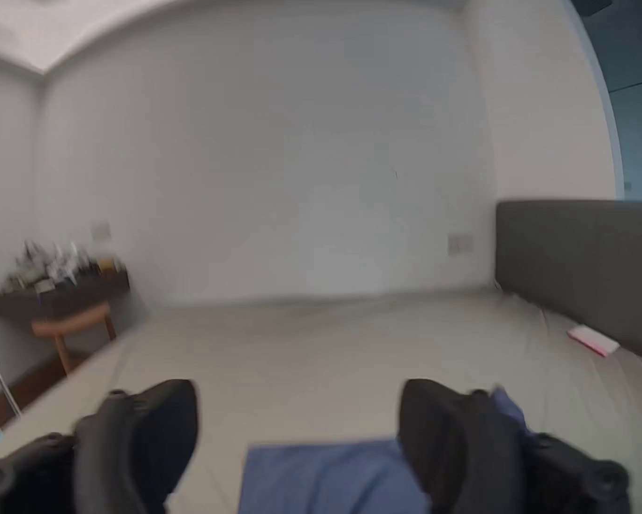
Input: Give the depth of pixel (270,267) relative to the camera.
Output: 1.398 meters
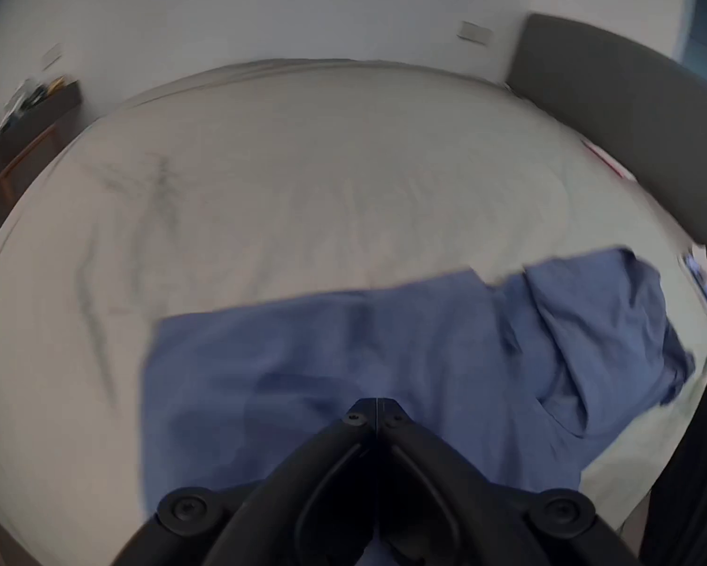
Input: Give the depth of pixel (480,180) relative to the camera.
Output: 0.300 meters
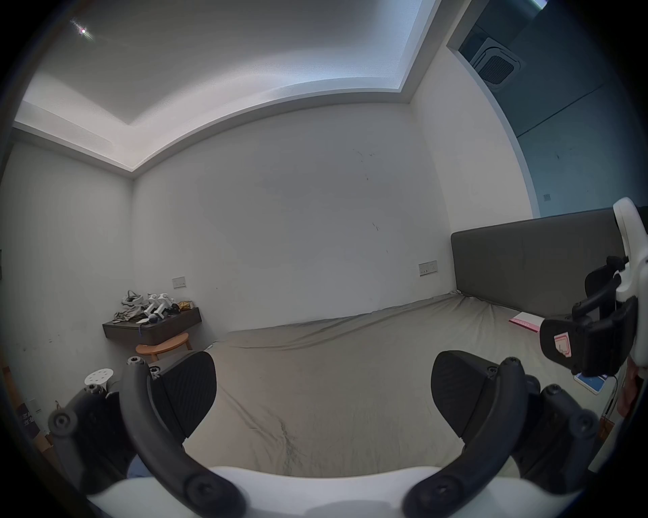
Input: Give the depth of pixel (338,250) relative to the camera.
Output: 1.431 meters
